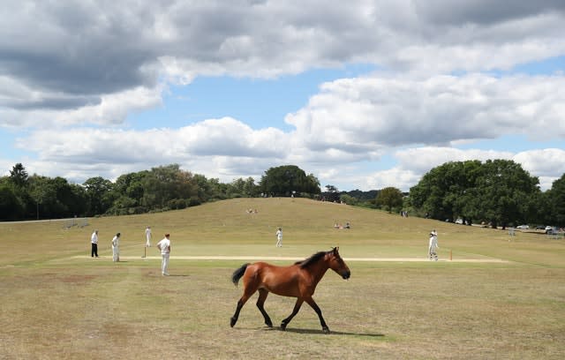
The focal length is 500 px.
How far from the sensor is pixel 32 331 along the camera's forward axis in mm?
12750

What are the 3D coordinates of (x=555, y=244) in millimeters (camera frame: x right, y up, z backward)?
(37622, -8934, -69062)

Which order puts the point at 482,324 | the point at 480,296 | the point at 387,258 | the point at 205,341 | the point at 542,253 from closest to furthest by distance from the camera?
the point at 205,341
the point at 482,324
the point at 480,296
the point at 387,258
the point at 542,253

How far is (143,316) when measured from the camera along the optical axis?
1507cm

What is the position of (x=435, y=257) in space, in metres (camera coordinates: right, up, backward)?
(12.40, -6.25, -40.59)

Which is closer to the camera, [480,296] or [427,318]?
[427,318]

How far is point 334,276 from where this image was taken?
2783 centimetres

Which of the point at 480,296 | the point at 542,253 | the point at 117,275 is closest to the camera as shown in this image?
the point at 480,296

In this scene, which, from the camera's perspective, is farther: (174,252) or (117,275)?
(174,252)

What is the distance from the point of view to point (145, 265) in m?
33.8

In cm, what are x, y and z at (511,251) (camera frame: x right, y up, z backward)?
(2495, -774, -5462)

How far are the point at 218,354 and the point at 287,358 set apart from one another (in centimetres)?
150

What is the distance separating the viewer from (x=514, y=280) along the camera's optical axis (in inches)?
1035

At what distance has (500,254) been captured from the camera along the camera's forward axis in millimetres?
48938

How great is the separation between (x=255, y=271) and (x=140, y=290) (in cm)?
935

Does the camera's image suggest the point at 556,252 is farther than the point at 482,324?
Yes

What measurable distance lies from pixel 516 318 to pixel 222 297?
10070mm

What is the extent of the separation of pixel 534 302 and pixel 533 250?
4355 cm

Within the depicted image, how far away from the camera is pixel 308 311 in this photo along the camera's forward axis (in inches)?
655

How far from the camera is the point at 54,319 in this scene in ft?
46.8

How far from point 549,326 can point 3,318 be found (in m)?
15.8

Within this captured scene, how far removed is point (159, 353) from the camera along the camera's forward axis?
35.5 ft

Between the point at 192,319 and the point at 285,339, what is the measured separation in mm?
3610
